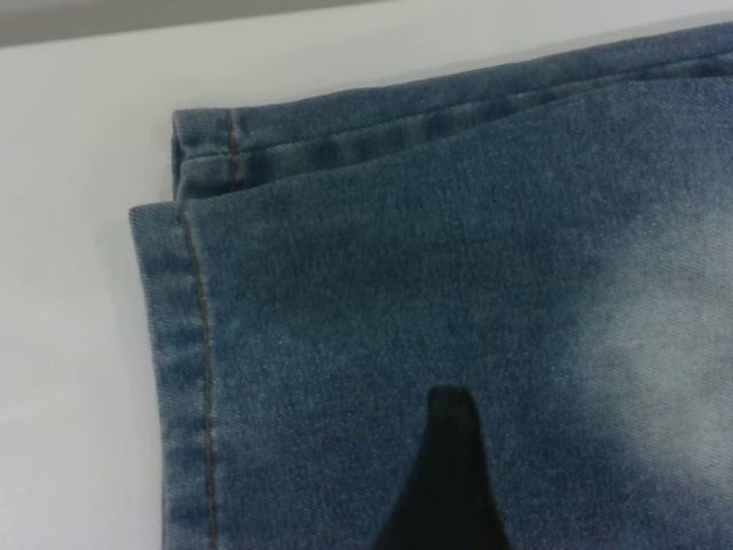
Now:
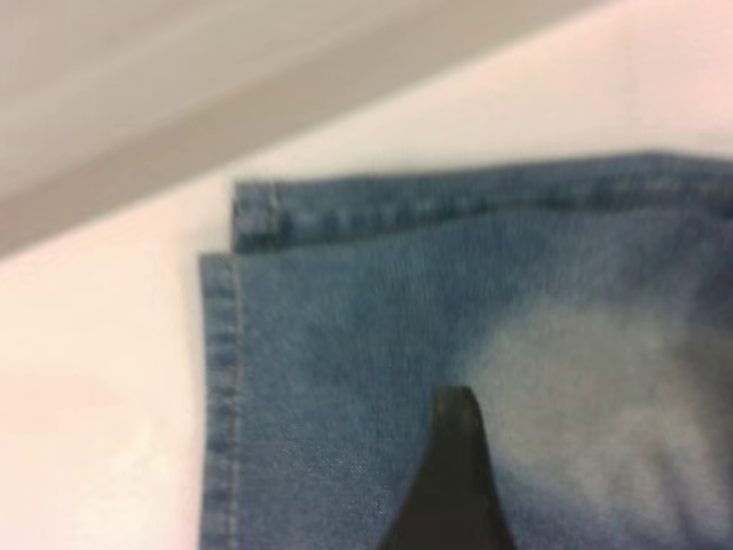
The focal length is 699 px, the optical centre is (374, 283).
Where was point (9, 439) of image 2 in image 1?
out of view
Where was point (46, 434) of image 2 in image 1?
out of view
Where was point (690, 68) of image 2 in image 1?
out of view
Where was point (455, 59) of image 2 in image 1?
out of view
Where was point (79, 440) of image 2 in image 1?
out of view
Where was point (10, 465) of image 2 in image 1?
out of view
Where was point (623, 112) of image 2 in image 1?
out of view
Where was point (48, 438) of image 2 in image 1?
out of view
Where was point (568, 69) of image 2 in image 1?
out of view
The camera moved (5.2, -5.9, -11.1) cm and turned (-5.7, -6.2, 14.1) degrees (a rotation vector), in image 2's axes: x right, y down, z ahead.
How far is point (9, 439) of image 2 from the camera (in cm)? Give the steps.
Match in image 1: out of view, so can't triangulate
Depth ≈ 35.5 cm
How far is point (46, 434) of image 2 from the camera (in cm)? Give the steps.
Match in image 1: out of view, so can't triangulate
Depth ≈ 35.2 cm
